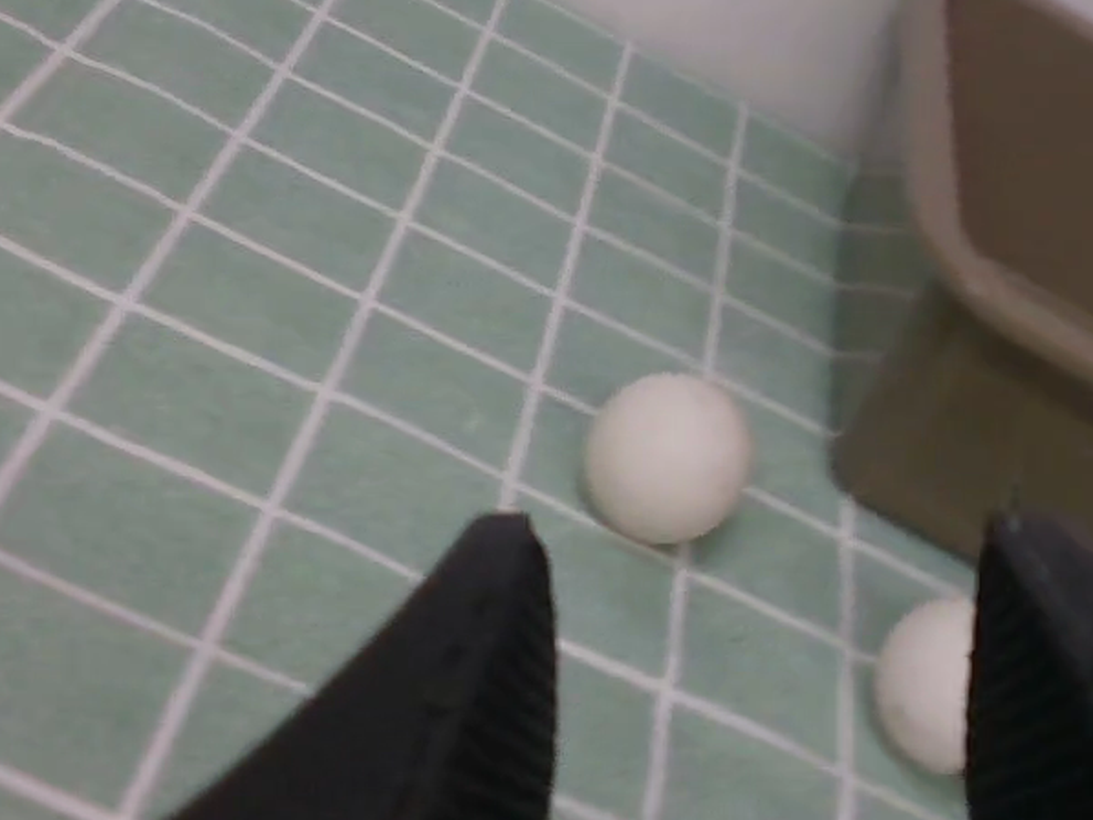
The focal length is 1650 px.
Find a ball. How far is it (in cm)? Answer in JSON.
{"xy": [669, 449], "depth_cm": 38.3}
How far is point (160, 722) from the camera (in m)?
0.294
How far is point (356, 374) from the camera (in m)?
0.391
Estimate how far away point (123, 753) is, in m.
0.287
